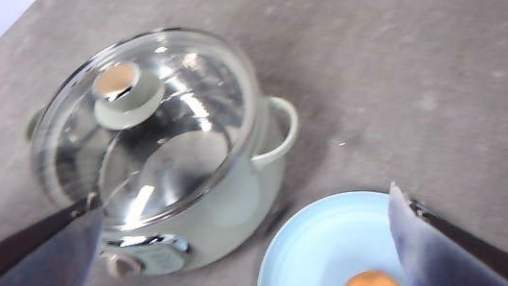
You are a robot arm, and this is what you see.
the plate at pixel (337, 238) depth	16.4in.
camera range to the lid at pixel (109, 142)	17.5in.
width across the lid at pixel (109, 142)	7.7in.
